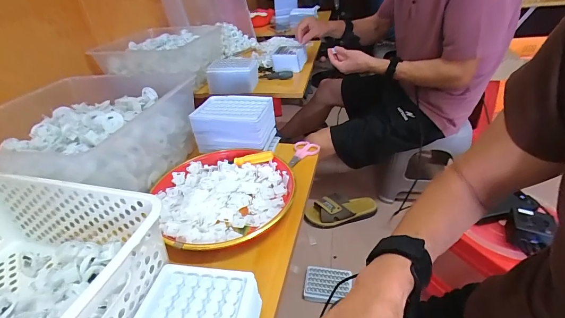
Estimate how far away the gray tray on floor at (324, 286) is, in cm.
84.4
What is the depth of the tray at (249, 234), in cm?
45.0
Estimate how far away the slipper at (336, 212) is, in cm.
108.2
